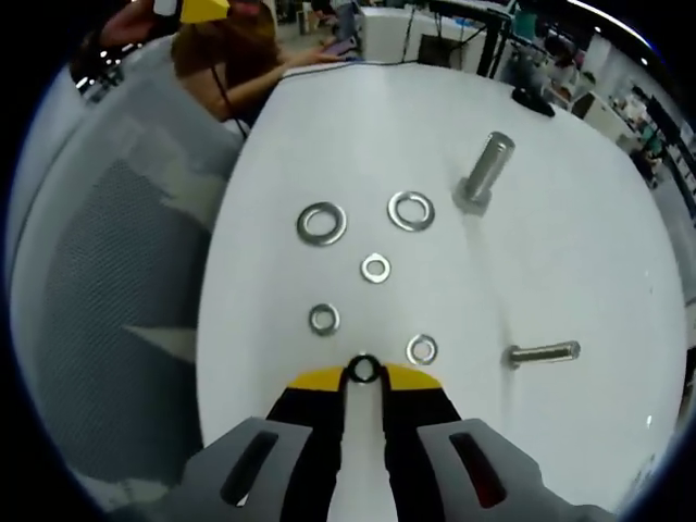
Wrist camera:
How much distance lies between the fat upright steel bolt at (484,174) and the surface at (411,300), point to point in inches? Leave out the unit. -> 4.0
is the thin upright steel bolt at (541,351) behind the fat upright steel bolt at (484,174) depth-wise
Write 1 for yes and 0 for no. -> 0
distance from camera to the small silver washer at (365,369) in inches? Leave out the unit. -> 4.9
